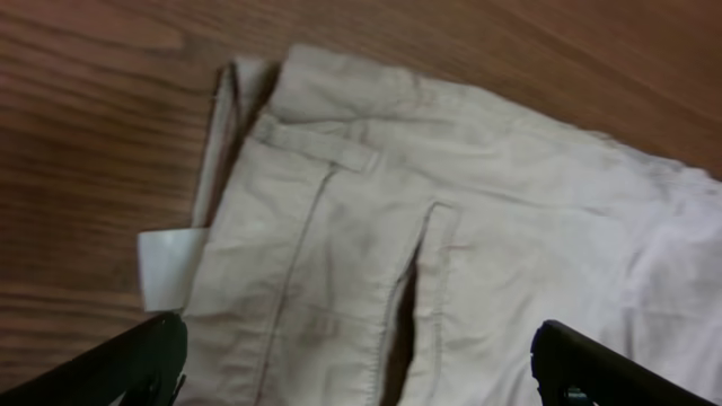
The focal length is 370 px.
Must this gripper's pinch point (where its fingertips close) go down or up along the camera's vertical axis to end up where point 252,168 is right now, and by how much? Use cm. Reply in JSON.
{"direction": "up", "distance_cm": 5.1}

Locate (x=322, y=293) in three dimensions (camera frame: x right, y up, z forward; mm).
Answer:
(-21, -48, 194)

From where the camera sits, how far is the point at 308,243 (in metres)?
0.191

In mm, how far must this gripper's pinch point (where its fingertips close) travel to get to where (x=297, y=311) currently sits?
104

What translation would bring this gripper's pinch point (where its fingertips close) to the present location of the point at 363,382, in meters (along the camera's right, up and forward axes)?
(0.002, -0.066, 0.108)

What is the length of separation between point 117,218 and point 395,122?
14.5 cm

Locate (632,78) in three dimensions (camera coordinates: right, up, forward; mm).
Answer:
(221, 103, 296)

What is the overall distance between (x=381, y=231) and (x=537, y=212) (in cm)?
11.9

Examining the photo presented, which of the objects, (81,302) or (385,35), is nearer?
(81,302)

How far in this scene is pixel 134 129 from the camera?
0.535ft

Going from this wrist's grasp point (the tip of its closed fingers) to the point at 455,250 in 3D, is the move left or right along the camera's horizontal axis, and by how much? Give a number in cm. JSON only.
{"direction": "right", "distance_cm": 5.8}

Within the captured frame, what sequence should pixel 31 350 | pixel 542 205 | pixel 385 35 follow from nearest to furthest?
pixel 31 350 → pixel 385 35 → pixel 542 205

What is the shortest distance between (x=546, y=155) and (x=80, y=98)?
264 millimetres

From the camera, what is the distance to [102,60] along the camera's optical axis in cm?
15.7

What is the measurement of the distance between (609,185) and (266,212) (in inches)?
9.91

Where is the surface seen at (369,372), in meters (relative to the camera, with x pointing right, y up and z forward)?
(0.004, -0.094, 0.204)

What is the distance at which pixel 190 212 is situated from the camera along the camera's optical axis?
17.3cm

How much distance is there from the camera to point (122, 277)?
0.536 ft

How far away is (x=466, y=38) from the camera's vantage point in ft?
0.758

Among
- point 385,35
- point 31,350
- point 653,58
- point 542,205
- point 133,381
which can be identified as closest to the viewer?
point 133,381

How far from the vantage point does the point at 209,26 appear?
0.173 metres

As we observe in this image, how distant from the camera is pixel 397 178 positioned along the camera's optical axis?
207 millimetres

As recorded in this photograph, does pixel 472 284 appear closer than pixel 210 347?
No

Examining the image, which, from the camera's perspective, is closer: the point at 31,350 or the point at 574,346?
the point at 574,346

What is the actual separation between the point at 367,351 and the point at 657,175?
277 mm

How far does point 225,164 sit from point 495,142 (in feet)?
0.531

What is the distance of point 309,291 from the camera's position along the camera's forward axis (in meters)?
0.192
